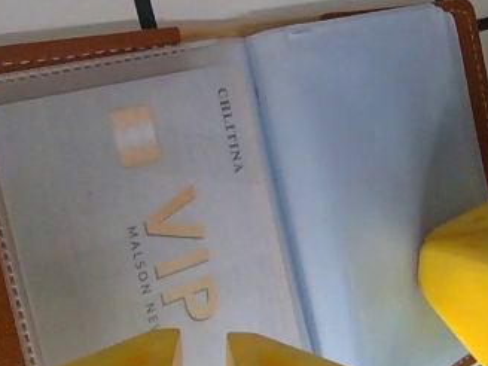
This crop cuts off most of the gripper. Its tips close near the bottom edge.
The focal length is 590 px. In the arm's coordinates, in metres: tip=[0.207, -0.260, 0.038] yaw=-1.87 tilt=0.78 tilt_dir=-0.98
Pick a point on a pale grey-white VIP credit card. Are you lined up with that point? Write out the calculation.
Pale grey-white VIP credit card: at (122, 217)
Spot straight below the gripper: (140, 337)
Error right in the image ≈ -0.004 m
Error up in the image ≈ 0.022 m
Image right, in the arm's axes = (cos(yaw), sin(yaw)) = (cos(-1.87), sin(-1.87)) = (-0.295, -0.956)
Image up, in the arm's axes = (-sin(yaw), cos(yaw)) = (0.956, -0.295)
Move = error right * image right + error up * image up = -0.004 * (-0.295, -0.956) + 0.022 * (0.956, -0.295) = (0.022, -0.003) m
New position = tip + move = (0.207, -0.260) + (0.022, -0.003) = (0.229, -0.263) m
Length of the move = sqrt(0.022^2 + (-0.003)^2) = 0.022 m
Lined up (within 0.02 m)? 0.022 >= 0.02, so no
